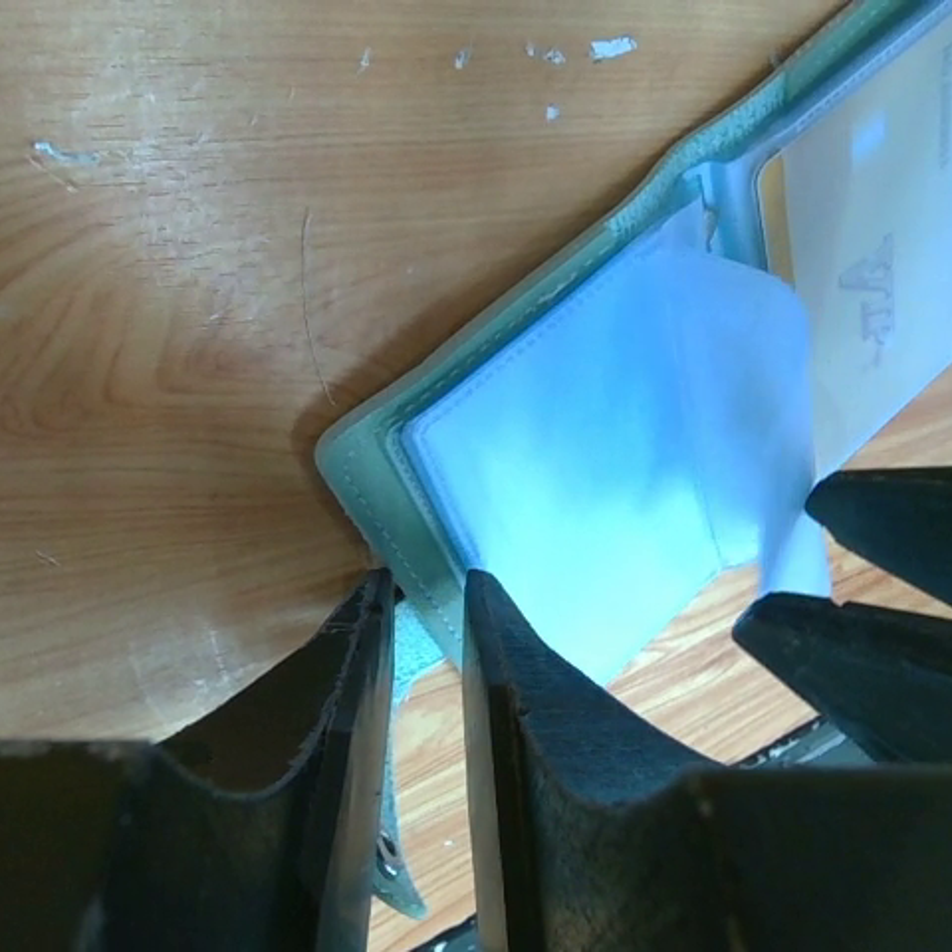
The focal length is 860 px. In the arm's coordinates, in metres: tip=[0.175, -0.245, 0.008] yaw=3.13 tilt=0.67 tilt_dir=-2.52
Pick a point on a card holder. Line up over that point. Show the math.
Card holder: pixel (711, 167)
Where the gripper would land: (423, 585)
Offset right in the image ≈ 0.053 m
Offset up in the image ≈ 0.066 m
Image right, in the arm's axes = (cos(yaw), sin(yaw)) = (cos(3.13), sin(3.13)) = (-1.000, 0.012)
Image up, in the arm's axes = (-sin(yaw), cos(yaw)) = (-0.012, -1.000)
Move = offset right * image right + offset up * image up = 0.053 * (-1.000, 0.012) + 0.066 * (-0.012, -1.000) = (-0.054, -0.065) m
New position = tip + move = (0.175, -0.245) + (-0.054, -0.065) = (0.121, -0.310) m
Length of the move = sqrt((-0.054)^2 + (-0.065)^2) = 0.085 m
Lined up before the move (within 0.02 m)? 0.085 >= 0.02, so no
